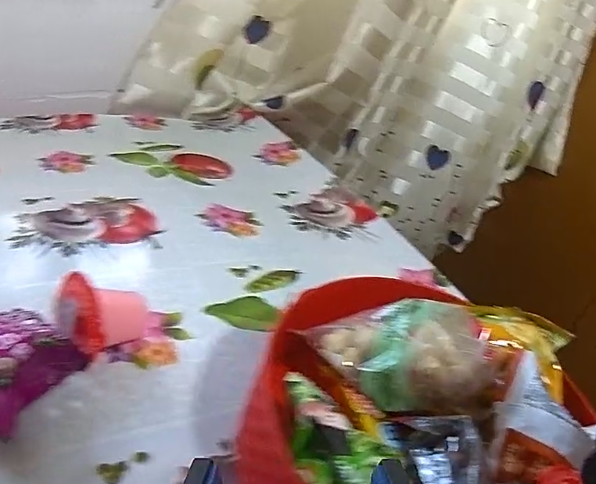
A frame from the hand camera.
Query: Between the point at [181, 271] and the point at [201, 219], what's the distance?
[A] 0.047 m
[B] 0.073 m
Result: B
Query: Find the distance between the point at [139, 63] and the camera.
[A] 0.316 m
[B] 0.523 m
[C] 0.866 m
Result: B
Query: How far off is the point at [329, 381] from whoever took this picture?
[A] 0.215 m
[B] 0.113 m
Result: A
